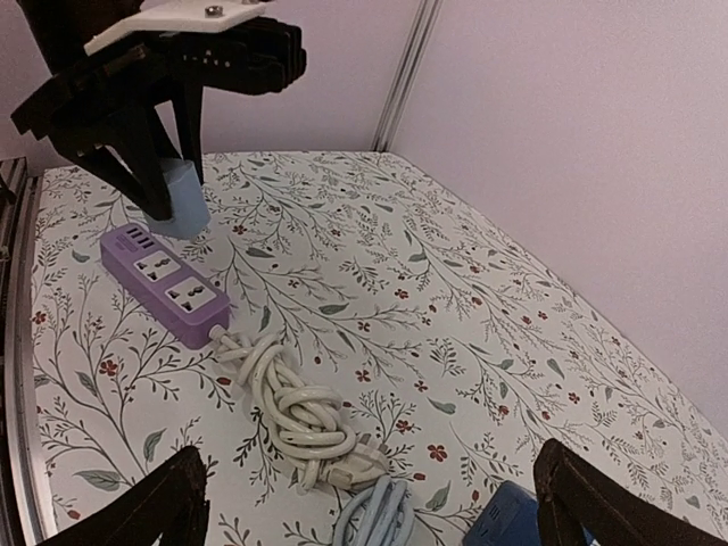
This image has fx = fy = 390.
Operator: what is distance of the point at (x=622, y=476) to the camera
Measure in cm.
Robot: Along the camera's viewing axis, the point at (x=622, y=476) is 30.3 cm out.
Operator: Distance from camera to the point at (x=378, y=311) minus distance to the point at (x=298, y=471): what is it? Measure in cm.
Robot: The additional distance from the camera to the point at (x=378, y=311), beyond the point at (x=298, y=471), is 16.6 cm.
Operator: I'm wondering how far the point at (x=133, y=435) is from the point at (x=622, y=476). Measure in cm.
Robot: The vector from the point at (x=622, y=476) to the point at (x=133, y=435) has a length of 44.8 cm.
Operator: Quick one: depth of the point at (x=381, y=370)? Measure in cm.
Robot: The distance between the lens and the point at (x=381, y=370) is 34.4 cm.
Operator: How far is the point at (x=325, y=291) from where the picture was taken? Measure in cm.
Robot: From where the picture was taken, the point at (x=325, y=291) is about 40.9 cm away.
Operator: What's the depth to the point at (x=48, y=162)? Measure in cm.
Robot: The point at (x=48, y=162) lies at roughly 45.5 cm from the camera.
